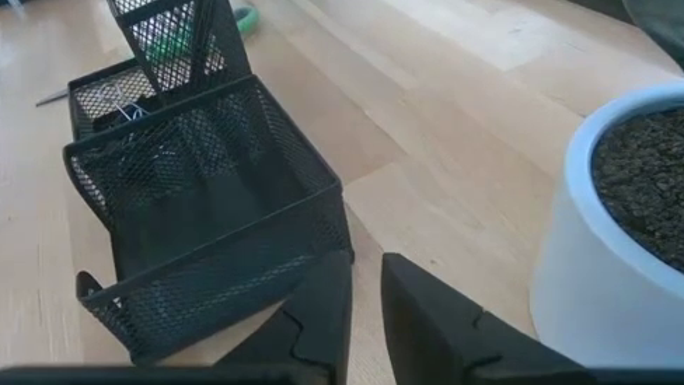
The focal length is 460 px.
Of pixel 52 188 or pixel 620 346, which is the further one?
pixel 52 188

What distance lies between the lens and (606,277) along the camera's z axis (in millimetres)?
126

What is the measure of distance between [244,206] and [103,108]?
0.447 ft

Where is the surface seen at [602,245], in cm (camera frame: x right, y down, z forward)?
(7.0, 1.4, 12.4)

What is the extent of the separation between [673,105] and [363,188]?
13.8cm

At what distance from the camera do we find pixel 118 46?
0.424 meters

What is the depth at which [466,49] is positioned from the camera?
334 millimetres

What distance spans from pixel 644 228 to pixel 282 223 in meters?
0.122

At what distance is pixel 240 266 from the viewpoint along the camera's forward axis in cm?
18.8

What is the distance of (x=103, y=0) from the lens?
0.522 meters

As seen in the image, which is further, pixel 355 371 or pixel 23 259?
pixel 23 259

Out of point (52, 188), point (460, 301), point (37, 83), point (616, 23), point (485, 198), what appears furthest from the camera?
point (37, 83)

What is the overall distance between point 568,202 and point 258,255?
0.117 m

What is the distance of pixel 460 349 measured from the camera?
0.065m

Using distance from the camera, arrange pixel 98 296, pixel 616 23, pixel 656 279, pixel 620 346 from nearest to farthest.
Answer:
1. pixel 656 279
2. pixel 620 346
3. pixel 98 296
4. pixel 616 23

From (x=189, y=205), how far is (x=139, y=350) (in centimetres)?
9.2

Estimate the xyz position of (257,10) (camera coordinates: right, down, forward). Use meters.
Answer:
(-0.081, -0.173, 0.435)

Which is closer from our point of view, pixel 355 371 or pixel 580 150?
pixel 580 150

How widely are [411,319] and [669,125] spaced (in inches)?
4.75

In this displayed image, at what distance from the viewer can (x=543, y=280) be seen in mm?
169

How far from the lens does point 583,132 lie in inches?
5.84

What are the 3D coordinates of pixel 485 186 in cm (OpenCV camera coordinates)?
(7.3, -0.3, 23.7)

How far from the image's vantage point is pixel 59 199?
0.276 meters
